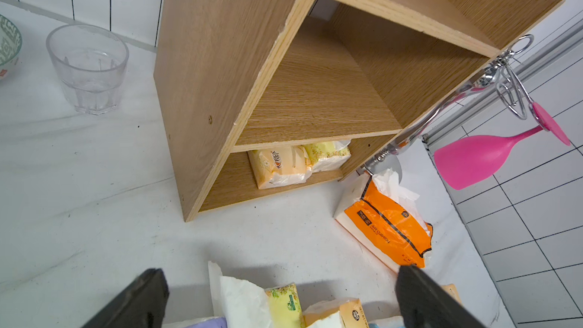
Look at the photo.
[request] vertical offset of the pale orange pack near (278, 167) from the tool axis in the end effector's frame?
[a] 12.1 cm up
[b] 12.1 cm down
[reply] [b]
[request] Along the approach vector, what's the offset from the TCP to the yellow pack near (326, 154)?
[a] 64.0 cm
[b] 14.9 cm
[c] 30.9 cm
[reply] [c]
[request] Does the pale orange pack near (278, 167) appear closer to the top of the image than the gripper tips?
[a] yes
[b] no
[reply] [a]
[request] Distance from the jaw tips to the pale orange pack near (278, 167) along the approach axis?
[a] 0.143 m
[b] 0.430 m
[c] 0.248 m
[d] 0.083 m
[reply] [c]
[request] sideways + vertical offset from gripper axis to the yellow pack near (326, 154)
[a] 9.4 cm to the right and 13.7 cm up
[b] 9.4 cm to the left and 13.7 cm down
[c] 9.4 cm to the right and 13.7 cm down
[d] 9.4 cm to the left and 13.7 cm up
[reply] [c]
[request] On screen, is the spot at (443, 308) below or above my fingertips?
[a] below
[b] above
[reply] [a]
